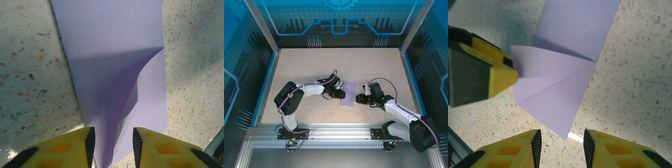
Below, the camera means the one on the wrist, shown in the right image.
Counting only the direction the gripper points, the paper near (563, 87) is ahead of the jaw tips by 8 cm.
